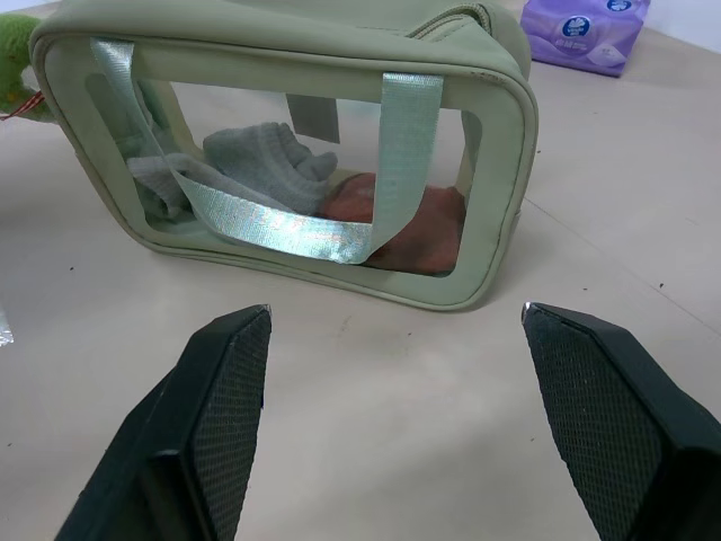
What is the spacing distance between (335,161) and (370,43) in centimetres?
11.9

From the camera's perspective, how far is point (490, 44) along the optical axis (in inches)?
7.30

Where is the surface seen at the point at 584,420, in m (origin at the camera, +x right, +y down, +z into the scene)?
(0.040, 0.026, 0.077)

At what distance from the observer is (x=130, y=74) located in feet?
0.660

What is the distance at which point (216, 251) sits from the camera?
0.972 ft

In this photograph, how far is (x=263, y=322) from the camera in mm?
97

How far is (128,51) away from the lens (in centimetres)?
19.6

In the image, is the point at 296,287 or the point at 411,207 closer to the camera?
the point at 411,207

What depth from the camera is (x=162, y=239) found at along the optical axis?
11.56 inches

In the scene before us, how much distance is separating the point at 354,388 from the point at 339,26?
174mm

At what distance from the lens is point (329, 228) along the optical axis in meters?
0.246

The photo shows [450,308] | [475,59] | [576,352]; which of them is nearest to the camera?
[576,352]

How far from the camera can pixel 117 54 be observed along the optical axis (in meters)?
0.197

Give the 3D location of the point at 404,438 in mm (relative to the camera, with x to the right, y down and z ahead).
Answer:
(25, 83, 220)

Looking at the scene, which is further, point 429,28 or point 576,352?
point 429,28

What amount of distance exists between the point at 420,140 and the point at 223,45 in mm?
92

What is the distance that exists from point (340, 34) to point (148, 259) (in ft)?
0.662

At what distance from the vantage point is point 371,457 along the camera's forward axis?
21.4cm

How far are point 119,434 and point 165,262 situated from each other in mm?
259

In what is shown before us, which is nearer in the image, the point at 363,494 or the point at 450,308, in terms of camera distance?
the point at 363,494

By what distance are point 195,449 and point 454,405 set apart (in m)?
0.194

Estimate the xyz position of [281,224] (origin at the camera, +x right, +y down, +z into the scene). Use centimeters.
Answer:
(-4.1, -2.6, 25.2)

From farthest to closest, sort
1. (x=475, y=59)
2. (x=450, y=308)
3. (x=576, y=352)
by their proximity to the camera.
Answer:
(x=450, y=308), (x=475, y=59), (x=576, y=352)
